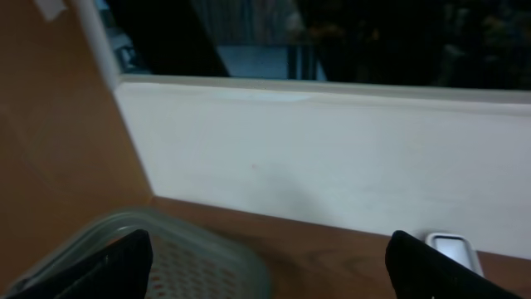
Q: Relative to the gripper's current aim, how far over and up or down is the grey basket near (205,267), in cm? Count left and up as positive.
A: (8.9, -24.9)
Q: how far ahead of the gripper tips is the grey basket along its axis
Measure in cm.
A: 20.1
